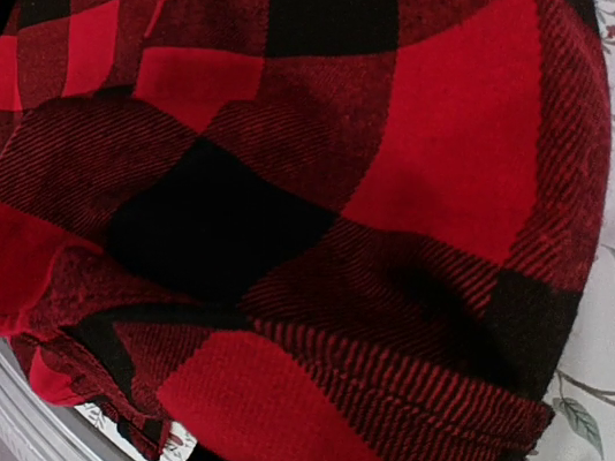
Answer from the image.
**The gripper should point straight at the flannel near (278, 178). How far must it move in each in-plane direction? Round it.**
right: 0.00 metres, then up: 0.05 metres

